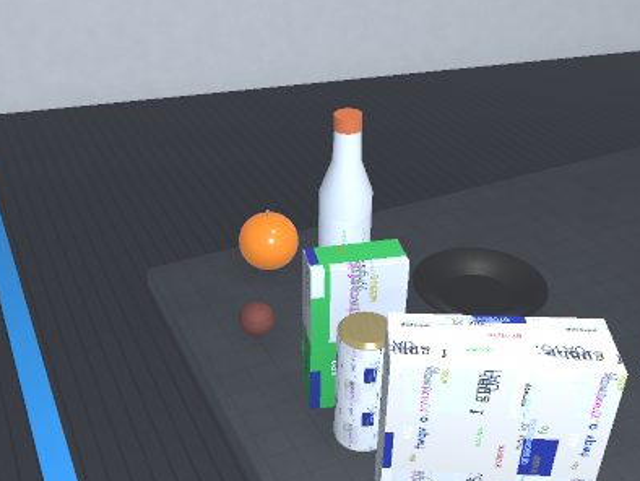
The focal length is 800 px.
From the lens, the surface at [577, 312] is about 95.6 centimeters away.
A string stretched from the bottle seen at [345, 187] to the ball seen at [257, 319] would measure 17.4 centimeters.
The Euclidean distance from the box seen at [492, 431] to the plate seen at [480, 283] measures 41.5 centimeters.
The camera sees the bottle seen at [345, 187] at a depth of 88.5 centimeters.
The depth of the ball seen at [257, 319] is 88.5 centimeters.
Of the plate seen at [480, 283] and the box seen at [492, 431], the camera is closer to the box.
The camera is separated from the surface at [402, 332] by 59.8 centimeters.
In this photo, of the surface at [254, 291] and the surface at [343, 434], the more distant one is the surface at [254, 291].
